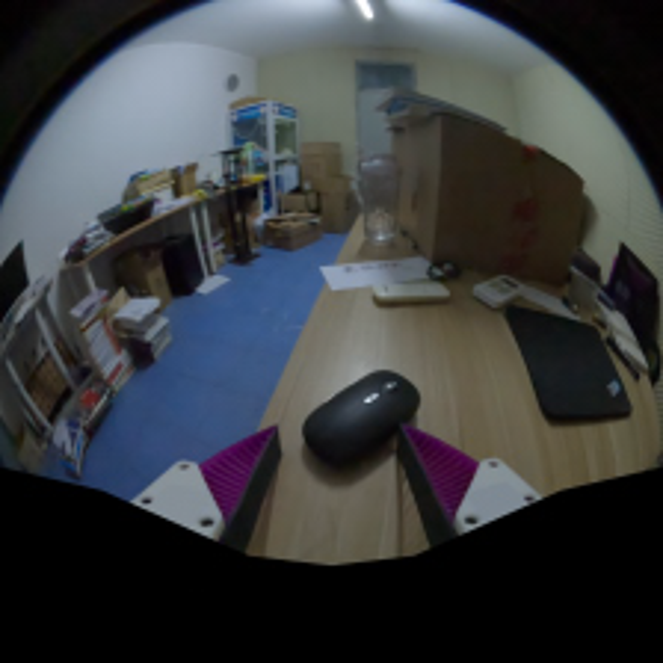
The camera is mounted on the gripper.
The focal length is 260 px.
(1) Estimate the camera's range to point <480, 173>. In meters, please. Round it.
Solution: 0.34 m
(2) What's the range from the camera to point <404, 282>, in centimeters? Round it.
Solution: 41 cm
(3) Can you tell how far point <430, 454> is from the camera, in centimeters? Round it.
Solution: 12 cm
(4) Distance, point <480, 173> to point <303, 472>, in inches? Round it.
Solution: 20 in
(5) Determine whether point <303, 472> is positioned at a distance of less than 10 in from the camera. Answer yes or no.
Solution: Yes
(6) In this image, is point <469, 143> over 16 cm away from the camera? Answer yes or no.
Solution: Yes
